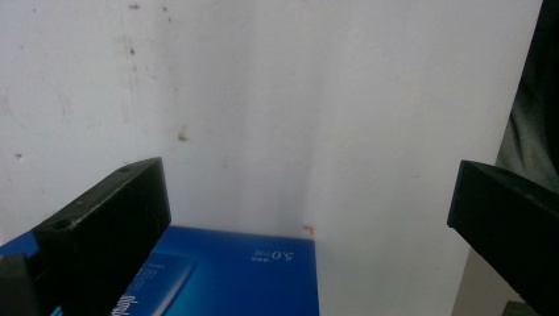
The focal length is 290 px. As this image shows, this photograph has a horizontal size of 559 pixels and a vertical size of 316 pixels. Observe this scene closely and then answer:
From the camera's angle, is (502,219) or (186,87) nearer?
(502,219)

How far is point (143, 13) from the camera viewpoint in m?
0.213

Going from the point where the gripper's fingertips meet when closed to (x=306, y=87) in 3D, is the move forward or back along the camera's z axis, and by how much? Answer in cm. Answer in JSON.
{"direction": "forward", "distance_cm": 10.8}

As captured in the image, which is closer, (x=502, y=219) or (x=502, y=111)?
(x=502, y=219)

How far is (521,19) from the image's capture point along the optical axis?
19.8cm

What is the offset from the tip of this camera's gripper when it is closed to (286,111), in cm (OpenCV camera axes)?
(-0.4, -4.5, 11.4)

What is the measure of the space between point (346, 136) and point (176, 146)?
142 millimetres

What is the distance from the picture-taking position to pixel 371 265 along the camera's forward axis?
0.874ft

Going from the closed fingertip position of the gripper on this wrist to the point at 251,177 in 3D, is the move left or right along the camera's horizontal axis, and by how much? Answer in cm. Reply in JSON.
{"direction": "left", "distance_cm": 3.4}

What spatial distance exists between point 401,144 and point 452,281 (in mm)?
146

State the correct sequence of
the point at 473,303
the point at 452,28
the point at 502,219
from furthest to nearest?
the point at 473,303 > the point at 452,28 > the point at 502,219

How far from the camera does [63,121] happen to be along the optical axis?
24.3 centimetres

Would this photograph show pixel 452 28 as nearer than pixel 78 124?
Yes

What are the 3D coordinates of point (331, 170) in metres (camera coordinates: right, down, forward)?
(0.043, 0.010, 0.241)

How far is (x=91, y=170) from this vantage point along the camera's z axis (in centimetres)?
25.5

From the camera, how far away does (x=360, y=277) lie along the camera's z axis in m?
0.271

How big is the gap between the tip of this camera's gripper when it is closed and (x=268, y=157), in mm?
129

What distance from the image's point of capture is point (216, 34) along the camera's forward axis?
214 mm

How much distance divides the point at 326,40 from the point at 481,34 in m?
0.110

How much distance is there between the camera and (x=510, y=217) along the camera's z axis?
0.072 meters

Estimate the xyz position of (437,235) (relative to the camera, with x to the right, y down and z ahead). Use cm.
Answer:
(13.9, 6.8, 25.2)

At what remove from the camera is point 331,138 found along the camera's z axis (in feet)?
0.762

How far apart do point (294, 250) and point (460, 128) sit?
0.166m

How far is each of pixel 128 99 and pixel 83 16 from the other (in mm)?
67

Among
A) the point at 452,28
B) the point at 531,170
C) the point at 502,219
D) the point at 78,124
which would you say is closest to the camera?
the point at 502,219

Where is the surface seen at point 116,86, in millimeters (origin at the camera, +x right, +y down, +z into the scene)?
(-132, -58, 230)

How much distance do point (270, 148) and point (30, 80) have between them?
0.673 feet
